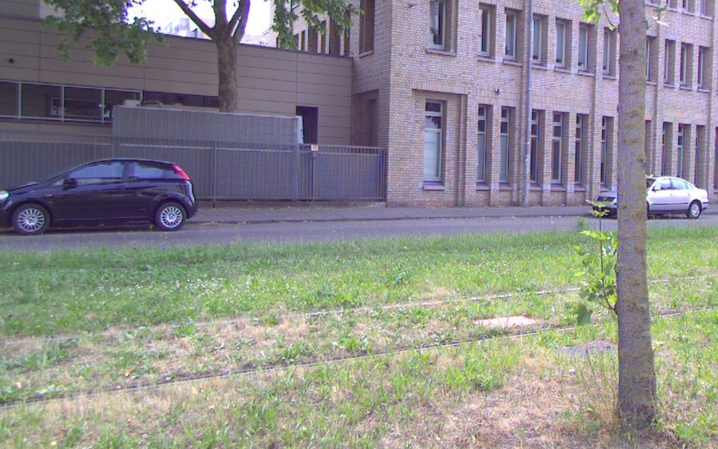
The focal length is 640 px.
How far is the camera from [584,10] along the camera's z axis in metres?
3.18

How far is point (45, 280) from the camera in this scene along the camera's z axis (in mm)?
7463

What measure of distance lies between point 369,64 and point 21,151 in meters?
10.7

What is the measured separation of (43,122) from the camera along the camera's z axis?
1996 centimetres

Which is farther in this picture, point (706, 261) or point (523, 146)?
point (523, 146)

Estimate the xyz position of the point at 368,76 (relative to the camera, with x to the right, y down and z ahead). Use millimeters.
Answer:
(363, -4961, 22088)

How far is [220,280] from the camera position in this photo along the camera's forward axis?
7257 mm

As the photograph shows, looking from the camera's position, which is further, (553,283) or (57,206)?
(57,206)

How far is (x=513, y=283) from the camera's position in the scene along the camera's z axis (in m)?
7.55

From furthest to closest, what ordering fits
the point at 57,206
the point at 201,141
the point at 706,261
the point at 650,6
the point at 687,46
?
the point at 687,46, the point at 201,141, the point at 57,206, the point at 706,261, the point at 650,6

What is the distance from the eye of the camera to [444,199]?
73.9 ft

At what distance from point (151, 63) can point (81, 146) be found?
4467mm

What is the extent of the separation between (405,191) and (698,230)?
982 cm

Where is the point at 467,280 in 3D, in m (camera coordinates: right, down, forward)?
(1.28, 0.64, 7.43)

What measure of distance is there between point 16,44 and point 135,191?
29.2ft

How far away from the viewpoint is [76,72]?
66.1 ft

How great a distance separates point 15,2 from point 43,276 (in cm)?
1939

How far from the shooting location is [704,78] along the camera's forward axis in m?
27.8

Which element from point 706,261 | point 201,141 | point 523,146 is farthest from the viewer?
point 523,146

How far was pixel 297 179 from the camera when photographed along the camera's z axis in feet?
66.2

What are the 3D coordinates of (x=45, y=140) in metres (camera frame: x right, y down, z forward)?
(-7.92, -2.11, 17.30)

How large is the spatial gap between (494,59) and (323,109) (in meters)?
6.54

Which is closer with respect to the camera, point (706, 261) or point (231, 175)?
point (706, 261)
